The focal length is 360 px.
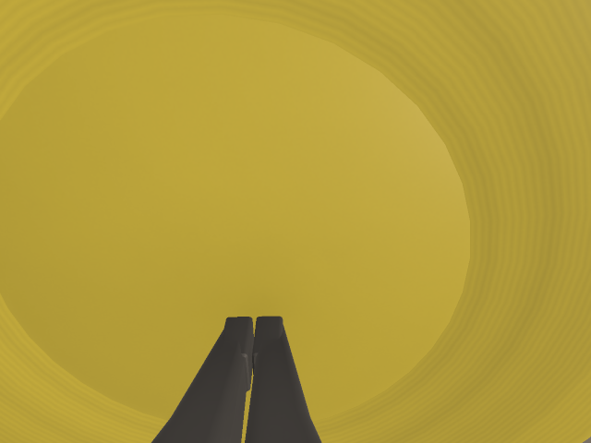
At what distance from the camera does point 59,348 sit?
11.4 centimetres

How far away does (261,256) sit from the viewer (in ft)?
0.323

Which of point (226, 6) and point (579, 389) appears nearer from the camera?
point (226, 6)

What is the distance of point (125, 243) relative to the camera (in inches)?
3.79

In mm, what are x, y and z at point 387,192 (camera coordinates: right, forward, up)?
(23, 90, 7)

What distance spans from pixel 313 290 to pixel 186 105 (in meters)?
0.060

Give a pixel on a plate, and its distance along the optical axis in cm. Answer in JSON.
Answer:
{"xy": [297, 211], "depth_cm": 9.2}

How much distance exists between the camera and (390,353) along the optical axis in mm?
116

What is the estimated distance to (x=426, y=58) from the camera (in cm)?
7.4

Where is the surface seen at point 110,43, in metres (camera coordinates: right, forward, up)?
(-0.039, 0.074, 0.037)

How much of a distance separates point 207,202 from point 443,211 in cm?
6.1

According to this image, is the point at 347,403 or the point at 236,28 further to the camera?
the point at 347,403

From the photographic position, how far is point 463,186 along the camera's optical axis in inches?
3.54

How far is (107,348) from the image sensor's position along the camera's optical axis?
114mm

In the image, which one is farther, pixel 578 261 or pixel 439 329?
pixel 439 329

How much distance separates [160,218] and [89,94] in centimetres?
3.2

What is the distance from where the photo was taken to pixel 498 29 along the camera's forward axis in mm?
68

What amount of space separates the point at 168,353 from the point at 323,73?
0.315 feet
